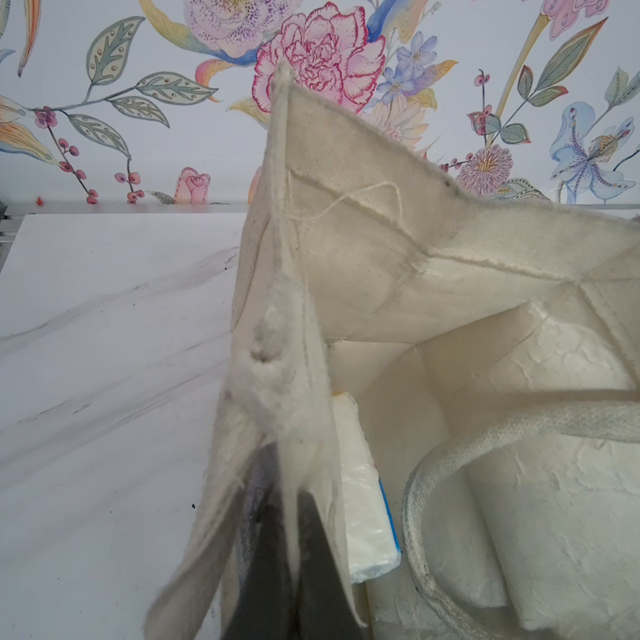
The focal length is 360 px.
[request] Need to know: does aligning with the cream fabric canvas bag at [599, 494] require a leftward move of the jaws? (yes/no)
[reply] no
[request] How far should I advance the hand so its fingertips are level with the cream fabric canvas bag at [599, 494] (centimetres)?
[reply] 5.2 centimetres
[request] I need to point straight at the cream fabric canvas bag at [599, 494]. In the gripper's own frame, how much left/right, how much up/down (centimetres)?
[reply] 14.4 centimetres right, 6.1 centimetres down
